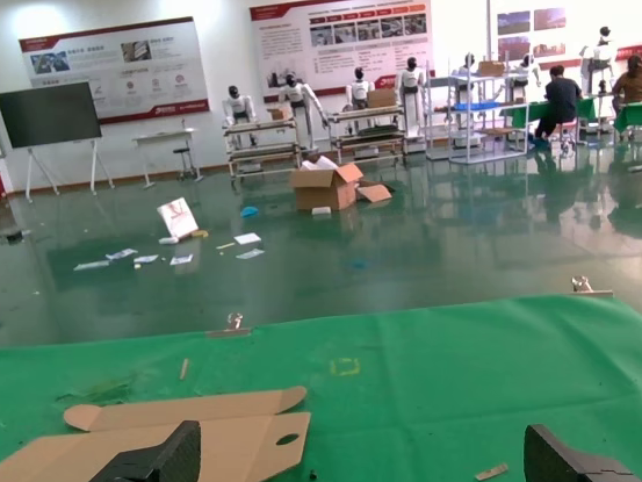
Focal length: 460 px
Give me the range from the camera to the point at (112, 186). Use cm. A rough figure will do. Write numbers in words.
seven hundred eleven centimetres

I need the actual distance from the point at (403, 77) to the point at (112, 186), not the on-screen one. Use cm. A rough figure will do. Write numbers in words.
four hundred sixty-nine centimetres

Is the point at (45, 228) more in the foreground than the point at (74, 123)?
yes

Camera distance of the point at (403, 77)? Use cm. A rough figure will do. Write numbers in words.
six hundred forty-one centimetres

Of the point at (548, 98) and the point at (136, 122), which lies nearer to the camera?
the point at (548, 98)

